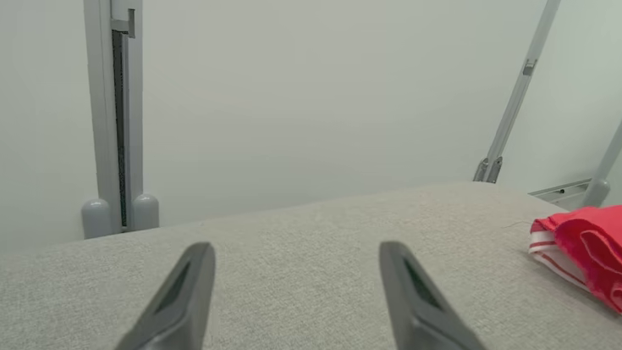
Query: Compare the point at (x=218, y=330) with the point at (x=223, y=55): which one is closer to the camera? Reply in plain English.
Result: That's the point at (x=218, y=330).
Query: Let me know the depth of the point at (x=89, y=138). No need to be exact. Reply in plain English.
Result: Its depth is about 58 centimetres.
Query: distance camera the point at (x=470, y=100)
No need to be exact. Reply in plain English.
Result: 104 centimetres, roughly.
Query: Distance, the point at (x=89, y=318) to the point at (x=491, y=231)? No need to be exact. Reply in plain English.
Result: Looks like 38 centimetres.
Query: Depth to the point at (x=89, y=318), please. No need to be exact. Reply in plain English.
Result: It's about 22 centimetres away.
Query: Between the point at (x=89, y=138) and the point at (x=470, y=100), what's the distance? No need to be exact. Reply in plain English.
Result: That's roughly 85 centimetres.
